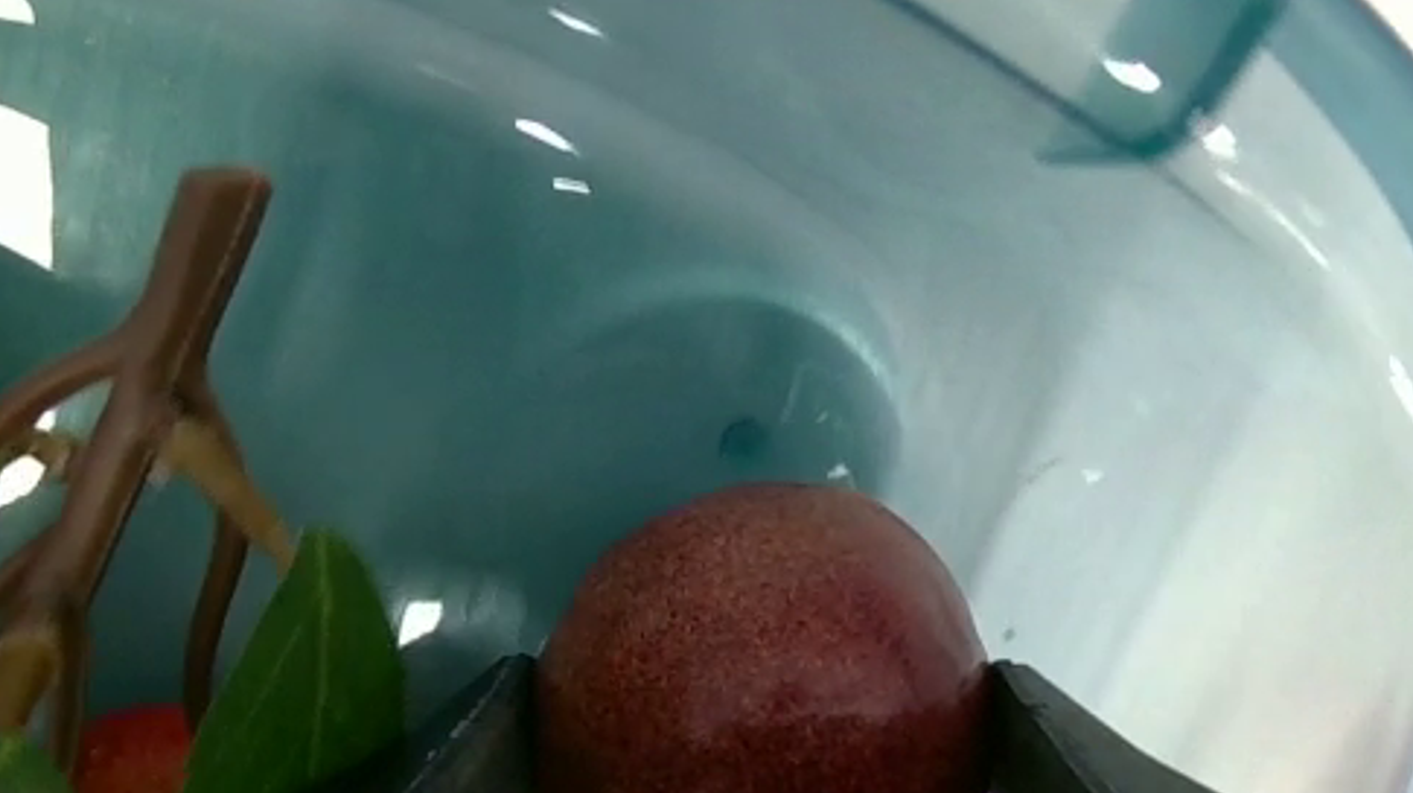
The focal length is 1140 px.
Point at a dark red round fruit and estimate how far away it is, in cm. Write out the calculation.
Position in the image: (761, 677)
Opposite edges: (540, 741), (980, 741)
Span in pixels = 980 − 540 = 440 px
Physical span ≈ 5.1 cm
Distance from the camera = focal length × physical span / span in pixels = 1140 × 5.1 / 440 = 13.2 cm
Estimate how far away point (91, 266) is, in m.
0.132
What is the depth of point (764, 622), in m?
0.123
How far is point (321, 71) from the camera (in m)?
0.130
